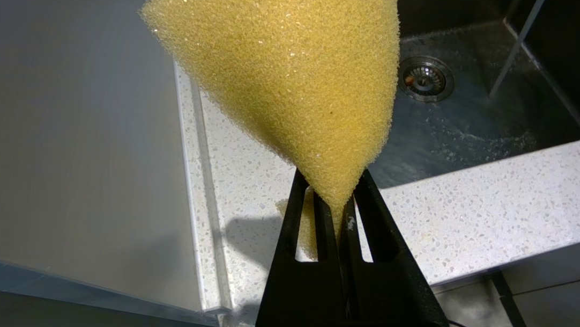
ok so pixel x=221, y=319 and pixel x=567, y=42, which one is further away from the camera in this shot Pixel x=567, y=42.
Which has the larger depth value, pixel x=401, y=119 or pixel x=258, y=289? Pixel x=401, y=119.
please estimate depth for pixel x=460, y=34 About 739 mm.
